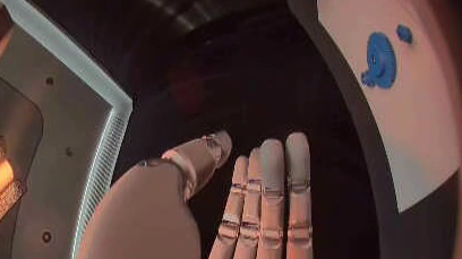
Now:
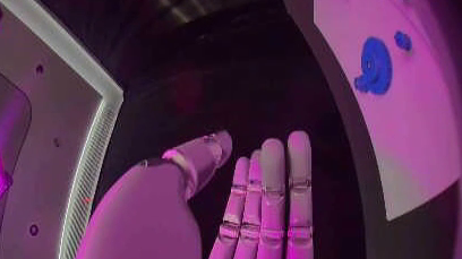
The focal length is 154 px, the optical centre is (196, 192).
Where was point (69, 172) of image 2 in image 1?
[81, 181]
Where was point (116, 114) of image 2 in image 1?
[125, 124]
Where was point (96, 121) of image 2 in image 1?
[107, 131]
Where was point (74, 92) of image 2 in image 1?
[84, 103]
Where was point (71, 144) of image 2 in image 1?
[83, 153]
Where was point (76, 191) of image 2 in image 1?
[88, 200]
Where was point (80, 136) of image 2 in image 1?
[91, 146]
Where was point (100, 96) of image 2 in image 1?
[110, 106]
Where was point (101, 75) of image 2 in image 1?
[110, 86]
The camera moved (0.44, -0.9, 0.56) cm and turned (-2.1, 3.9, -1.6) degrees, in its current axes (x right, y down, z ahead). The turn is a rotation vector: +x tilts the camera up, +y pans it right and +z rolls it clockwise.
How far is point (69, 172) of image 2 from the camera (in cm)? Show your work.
Same point in image 1: (81, 181)
Lens distortion: too large to triangulate
Depth ≈ 116.3 cm
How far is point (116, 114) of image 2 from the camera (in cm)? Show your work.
Same point in image 1: (125, 124)
Lens distortion: too large to triangulate
Depth ≈ 145.6 cm
